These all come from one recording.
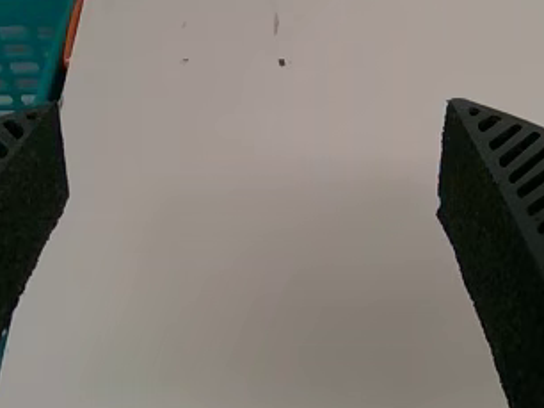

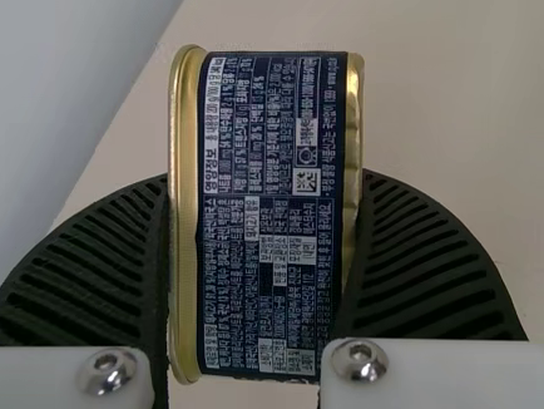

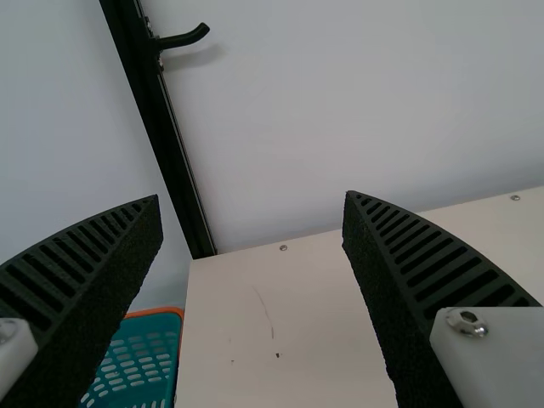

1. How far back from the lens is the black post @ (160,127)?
0.479 m
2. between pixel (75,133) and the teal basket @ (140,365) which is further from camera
the teal basket @ (140,365)
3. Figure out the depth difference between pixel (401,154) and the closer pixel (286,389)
0.212 m
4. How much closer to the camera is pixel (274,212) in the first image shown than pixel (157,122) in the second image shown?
0.062 m
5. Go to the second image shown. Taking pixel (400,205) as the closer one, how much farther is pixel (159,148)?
0.288 m
